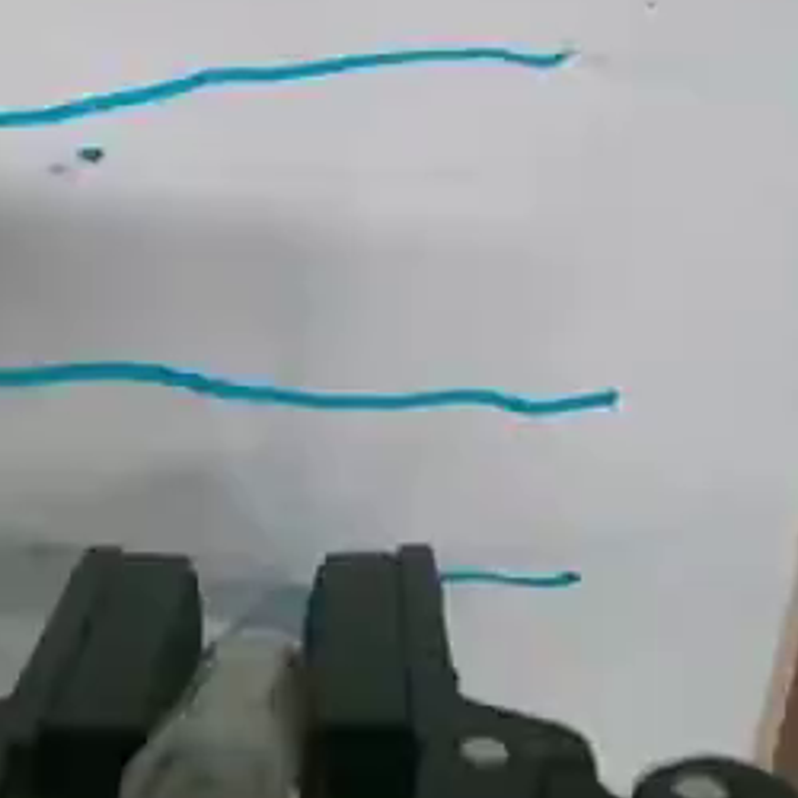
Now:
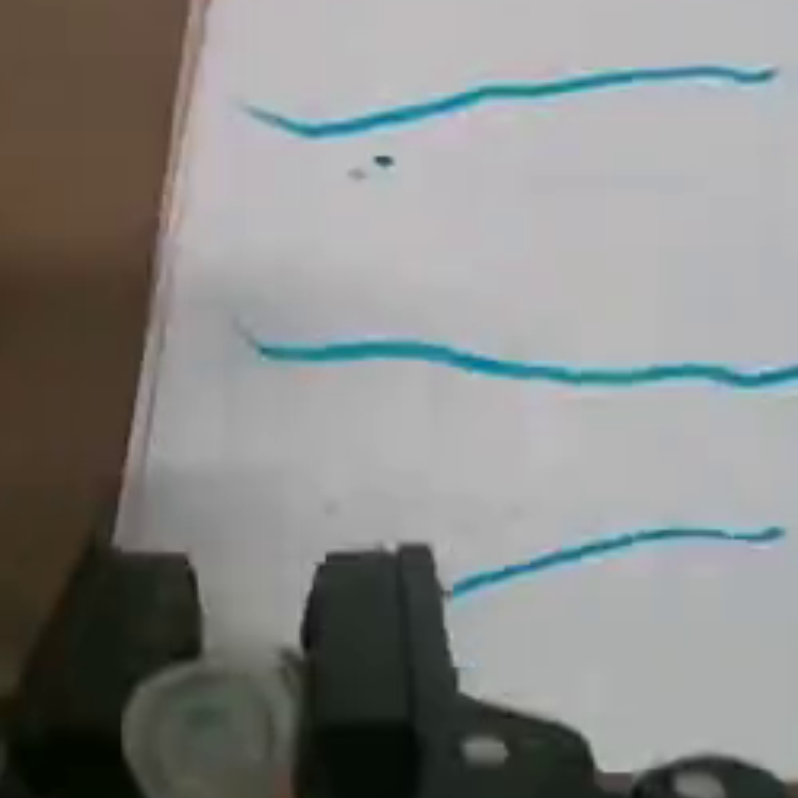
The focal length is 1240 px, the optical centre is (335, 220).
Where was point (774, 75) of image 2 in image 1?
[571, 58]
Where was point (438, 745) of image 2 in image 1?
on the gripper
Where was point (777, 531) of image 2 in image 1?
[571, 575]
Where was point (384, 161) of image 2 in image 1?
[91, 154]
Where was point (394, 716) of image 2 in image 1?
on the gripper
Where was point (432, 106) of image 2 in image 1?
[147, 92]
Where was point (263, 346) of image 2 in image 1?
out of view
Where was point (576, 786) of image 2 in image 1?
on the gripper
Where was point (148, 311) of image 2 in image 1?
out of view
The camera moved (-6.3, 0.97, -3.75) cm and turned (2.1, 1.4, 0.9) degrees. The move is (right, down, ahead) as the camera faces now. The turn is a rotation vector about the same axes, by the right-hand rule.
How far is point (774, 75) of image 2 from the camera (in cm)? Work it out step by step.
Same point in image 1: (571, 58)
Lens distortion: small
With the camera's turn undone = (571, 58) rotated by (-2.1, -1.4, -0.9) degrees = (537, 101)
Shift in x = 537 - 774 = -237 px
Pixels from centre = 537 - 335 = 202 px
Depth = (focal length * move right - pixels from centre * move ahead) / shift = (1240 * (-6.3) - 202 * (-3.75)) / (-237) = (-7812 - (-757.5)) / (-237) = -7054.5 / (-237) = 29.8 cm
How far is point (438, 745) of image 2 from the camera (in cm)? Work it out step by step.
Same point in image 1: it moves with the camera, so can't triangulate
Depth ~ 10.4 cm
